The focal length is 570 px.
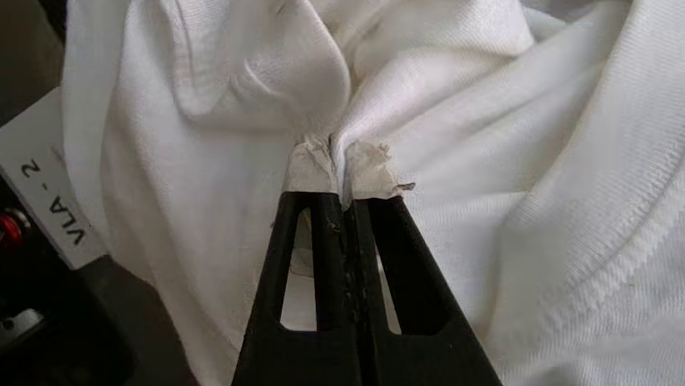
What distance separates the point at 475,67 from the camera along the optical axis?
133 millimetres

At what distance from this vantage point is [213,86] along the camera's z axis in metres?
0.135

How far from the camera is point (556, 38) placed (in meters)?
0.137

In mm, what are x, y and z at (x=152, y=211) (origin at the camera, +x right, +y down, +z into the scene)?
(-50, 5, 148)

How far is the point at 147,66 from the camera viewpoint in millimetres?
137

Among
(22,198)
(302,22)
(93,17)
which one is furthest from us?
(22,198)

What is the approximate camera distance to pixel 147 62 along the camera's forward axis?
0.137m

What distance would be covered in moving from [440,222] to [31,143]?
0.290 m

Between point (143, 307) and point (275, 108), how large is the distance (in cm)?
27.7

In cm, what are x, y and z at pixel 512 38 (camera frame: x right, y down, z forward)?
(3.8, -3.5, 13.3)

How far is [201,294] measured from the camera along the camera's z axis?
0.468 feet

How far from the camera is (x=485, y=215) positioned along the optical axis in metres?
0.131

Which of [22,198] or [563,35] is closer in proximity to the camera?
[563,35]

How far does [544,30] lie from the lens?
141 millimetres

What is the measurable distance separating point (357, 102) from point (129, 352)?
0.324m

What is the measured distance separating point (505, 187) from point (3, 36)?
0.300 metres

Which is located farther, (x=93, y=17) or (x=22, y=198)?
(x=22, y=198)
